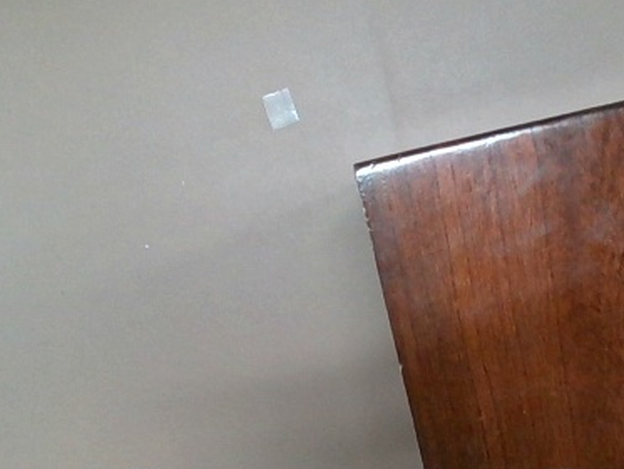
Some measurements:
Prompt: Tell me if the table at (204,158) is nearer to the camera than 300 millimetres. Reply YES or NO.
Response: NO

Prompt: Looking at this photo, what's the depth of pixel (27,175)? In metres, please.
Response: 0.59 metres

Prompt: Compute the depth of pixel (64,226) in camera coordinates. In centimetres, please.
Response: 59 centimetres

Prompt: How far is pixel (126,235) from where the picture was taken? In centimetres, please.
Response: 58 centimetres

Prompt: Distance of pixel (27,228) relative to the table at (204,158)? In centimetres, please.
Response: 17 centimetres

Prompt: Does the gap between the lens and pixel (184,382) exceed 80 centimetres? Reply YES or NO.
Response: NO

